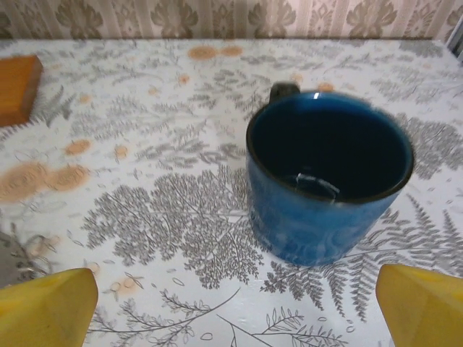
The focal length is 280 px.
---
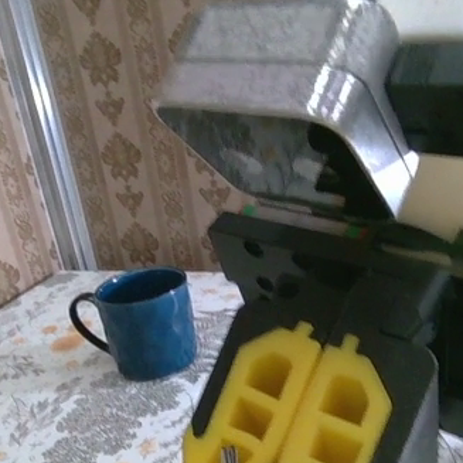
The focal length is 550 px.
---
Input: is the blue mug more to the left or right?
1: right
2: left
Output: 2
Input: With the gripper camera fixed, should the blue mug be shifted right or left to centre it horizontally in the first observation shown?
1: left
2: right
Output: 1
